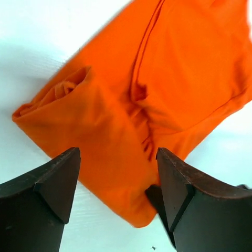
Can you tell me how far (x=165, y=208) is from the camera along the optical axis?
12.3 centimetres

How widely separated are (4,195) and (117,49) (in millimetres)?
167

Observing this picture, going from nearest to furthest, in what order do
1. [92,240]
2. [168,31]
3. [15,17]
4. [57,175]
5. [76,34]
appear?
[57,175]
[15,17]
[76,34]
[168,31]
[92,240]

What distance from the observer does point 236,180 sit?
413mm

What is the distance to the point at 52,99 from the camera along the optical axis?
173 millimetres

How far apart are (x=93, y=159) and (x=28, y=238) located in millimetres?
130

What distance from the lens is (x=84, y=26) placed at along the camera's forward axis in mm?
180

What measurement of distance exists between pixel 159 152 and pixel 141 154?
0.258ft

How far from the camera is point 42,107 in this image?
16.6 cm

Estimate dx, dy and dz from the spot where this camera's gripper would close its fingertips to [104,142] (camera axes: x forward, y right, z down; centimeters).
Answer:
(5.1, -1.4, 0.1)

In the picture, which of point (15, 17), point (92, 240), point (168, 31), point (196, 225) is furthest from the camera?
point (92, 240)

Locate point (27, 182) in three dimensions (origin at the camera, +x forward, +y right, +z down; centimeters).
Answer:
(8.4, -4.1, 2.3)

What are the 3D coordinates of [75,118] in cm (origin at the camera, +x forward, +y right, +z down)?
(18.1, -4.5, -0.7)

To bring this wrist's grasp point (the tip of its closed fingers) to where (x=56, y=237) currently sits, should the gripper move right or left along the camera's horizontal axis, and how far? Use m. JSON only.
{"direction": "left", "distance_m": 0.027}

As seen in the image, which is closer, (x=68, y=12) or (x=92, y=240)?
(x=68, y=12)

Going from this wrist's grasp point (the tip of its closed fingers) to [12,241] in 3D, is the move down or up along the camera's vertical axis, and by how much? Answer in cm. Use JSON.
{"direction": "down", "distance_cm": 2.4}

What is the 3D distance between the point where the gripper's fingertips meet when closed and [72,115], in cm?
5.5

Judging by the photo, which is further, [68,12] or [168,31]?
[168,31]

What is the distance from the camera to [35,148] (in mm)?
188

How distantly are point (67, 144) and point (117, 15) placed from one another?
0.129m

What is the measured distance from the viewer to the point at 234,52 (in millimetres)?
291

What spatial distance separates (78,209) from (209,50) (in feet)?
0.830

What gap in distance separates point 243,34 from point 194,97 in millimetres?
126

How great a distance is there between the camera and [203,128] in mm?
290

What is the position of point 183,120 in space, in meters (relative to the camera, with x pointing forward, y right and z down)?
(0.255, 0.071, -0.008)

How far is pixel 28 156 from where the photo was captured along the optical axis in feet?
0.612
